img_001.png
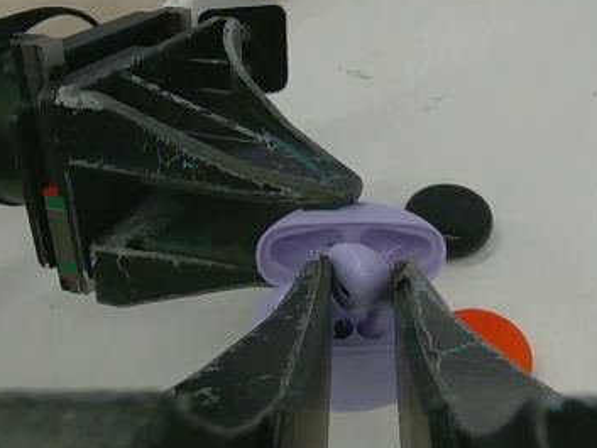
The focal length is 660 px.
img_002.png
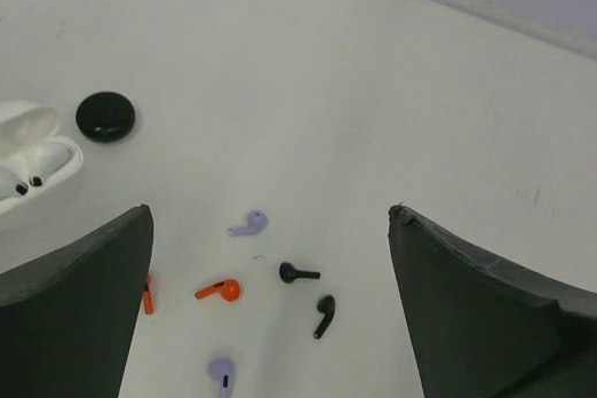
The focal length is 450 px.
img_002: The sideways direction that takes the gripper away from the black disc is right.
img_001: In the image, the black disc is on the right.
